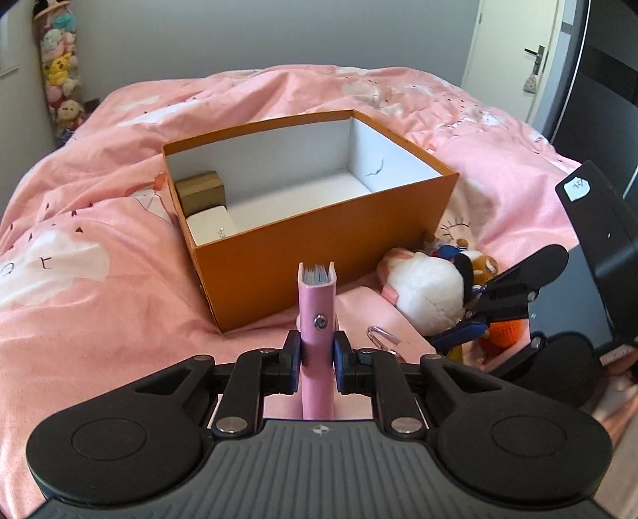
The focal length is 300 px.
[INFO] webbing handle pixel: no webbing handle visible
